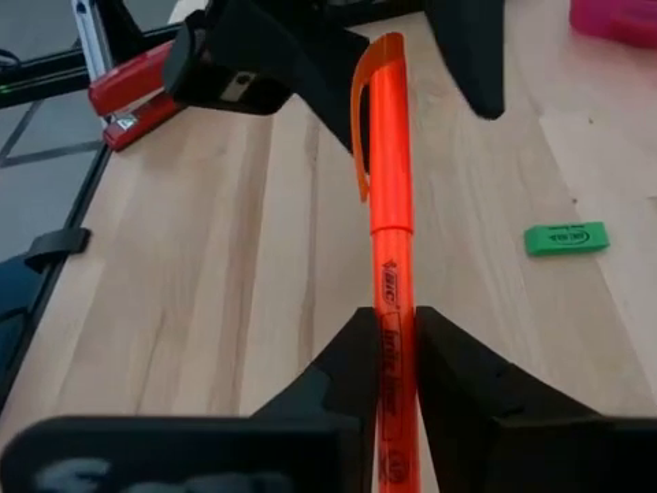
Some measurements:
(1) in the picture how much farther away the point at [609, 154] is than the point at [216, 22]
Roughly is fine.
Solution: 15 centimeters
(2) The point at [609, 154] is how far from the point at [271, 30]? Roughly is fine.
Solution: 28 centimeters
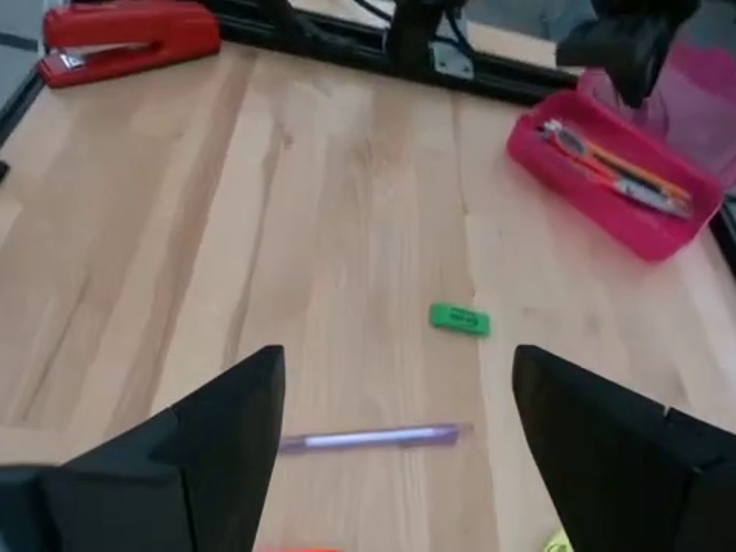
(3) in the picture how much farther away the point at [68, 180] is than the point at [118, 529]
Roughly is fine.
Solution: 36 centimeters
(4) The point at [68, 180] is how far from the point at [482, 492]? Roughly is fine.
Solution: 41 centimeters
